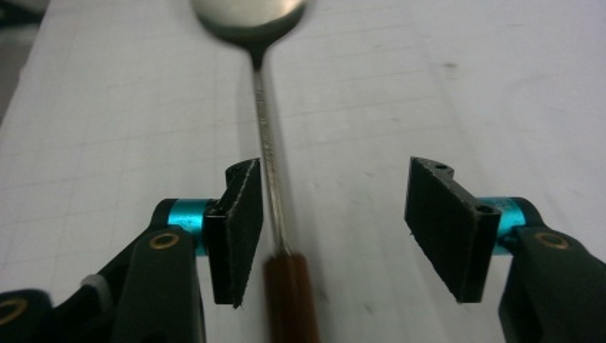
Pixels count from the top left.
Which has more distance from the camera: pixel (443, 259) or pixel (149, 50)? pixel (149, 50)
Pixel (440, 205) from pixel (436, 49), distance (centimetres)? 13.8
Along the viewing direction, how far away is pixel (77, 213) (centimetres)? 14.6
which of pixel (220, 67) and pixel (403, 149) does the camera see from farther away pixel (220, 67)
Depth check: is pixel (440, 205) in front of pixel (436, 49) from the camera's point of view? Answer yes or no. Yes
Using depth, how far is pixel (149, 50) from pixel (443, 259) (centimetres)? 20.3
dist pixel (403, 149) to pixel (220, 67) (centimetres)? 11.6
